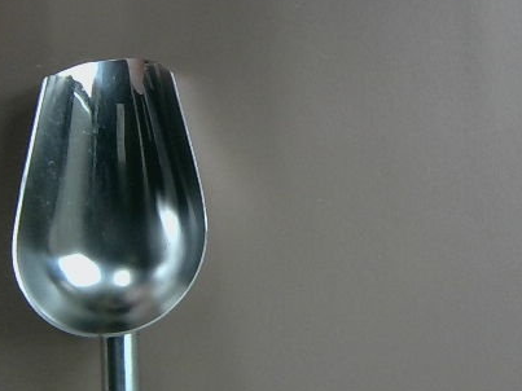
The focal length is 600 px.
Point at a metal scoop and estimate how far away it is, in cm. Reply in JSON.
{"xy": [108, 246], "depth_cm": 32.2}
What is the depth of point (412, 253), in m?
0.360
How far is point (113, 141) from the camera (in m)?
0.329
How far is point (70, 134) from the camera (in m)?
0.325
